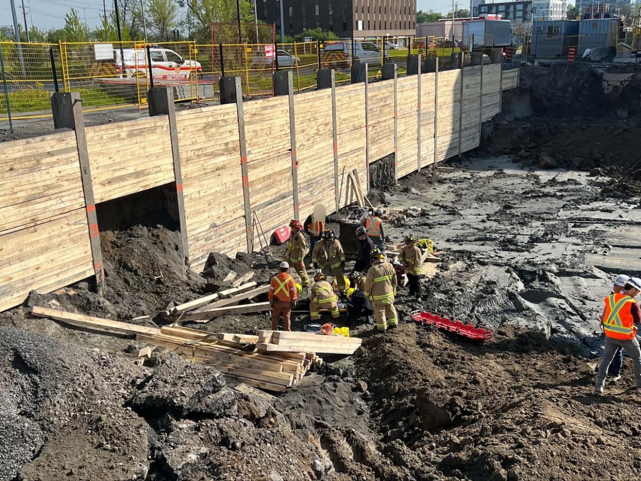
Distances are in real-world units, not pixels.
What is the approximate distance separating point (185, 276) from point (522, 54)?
142 feet

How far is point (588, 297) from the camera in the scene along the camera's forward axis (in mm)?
13273

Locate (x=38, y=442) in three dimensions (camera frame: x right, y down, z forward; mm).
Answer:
(-2939, 2100, 6473)

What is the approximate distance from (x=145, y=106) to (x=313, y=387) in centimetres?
1032

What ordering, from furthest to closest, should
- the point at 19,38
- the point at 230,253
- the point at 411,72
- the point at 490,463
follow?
the point at 19,38
the point at 411,72
the point at 230,253
the point at 490,463

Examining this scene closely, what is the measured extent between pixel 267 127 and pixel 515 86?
23980mm

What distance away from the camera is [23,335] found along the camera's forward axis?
26.3 feet

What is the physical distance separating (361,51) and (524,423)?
2636 cm

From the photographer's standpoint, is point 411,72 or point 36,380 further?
point 411,72

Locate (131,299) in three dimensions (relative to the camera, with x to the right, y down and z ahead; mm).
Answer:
(-3513, 1088, 11539)

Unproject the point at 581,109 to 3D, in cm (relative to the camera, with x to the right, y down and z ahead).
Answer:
(1548, -778, 3678)

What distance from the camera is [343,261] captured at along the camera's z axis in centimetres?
1287

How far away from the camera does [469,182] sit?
2495 centimetres

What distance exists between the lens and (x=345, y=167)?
66.2 feet

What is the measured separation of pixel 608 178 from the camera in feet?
82.3

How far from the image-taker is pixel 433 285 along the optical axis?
551 inches

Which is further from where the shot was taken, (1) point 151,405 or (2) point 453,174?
(2) point 453,174

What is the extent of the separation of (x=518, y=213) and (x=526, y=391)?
41.9 ft

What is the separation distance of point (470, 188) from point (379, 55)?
10.2 m

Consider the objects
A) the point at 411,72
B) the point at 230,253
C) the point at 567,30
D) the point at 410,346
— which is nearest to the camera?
the point at 410,346

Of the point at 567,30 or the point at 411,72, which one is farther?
the point at 567,30

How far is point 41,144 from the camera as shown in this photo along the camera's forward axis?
10008mm

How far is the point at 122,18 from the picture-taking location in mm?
52156
